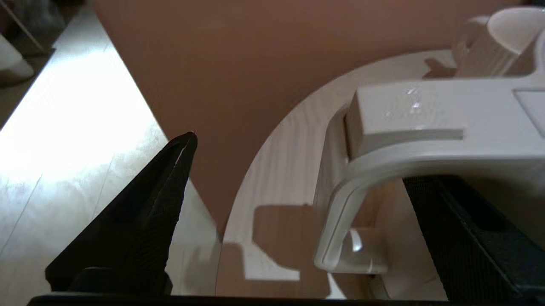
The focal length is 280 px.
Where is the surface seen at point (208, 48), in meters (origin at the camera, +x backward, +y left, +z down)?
(-0.406, 0.097, -0.159)

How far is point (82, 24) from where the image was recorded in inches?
75.42

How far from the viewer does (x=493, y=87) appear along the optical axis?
8.6 centimetres

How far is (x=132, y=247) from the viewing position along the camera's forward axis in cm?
7.2

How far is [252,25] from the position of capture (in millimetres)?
378

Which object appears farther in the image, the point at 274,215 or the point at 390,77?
the point at 390,77

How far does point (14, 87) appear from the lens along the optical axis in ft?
5.107

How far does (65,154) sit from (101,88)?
43.9cm

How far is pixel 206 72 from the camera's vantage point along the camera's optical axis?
442mm

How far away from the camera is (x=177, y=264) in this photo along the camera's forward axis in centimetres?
97.3

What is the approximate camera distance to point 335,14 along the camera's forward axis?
1.202 feet

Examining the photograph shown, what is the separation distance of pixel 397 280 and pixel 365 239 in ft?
0.093

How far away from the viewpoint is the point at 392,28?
1.258ft

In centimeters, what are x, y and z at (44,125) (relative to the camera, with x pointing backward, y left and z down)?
(-138.0, 115.1, -16.1)

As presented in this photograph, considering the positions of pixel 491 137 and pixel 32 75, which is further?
pixel 32 75

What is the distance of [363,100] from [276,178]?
0.650 feet

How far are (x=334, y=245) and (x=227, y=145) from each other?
47.6 centimetres

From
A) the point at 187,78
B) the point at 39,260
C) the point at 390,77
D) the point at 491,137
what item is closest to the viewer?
the point at 491,137

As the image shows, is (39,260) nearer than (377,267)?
No

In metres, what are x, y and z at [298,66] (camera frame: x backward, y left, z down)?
(-0.431, -0.036, -0.140)

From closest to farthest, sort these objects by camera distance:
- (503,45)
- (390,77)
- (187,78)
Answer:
(503,45) < (390,77) < (187,78)

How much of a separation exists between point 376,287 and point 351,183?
13.6cm

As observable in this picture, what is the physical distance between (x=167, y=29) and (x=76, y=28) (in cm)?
206.2
